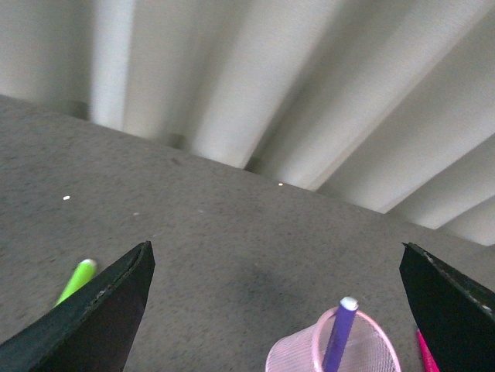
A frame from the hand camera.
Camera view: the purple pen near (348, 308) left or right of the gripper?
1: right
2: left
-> 1
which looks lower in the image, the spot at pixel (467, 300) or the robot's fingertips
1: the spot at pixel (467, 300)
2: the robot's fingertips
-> 1
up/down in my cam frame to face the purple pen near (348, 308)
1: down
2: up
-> 1
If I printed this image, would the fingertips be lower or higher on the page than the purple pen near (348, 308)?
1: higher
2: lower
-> 1
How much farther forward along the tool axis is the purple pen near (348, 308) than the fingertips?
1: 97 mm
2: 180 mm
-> 1
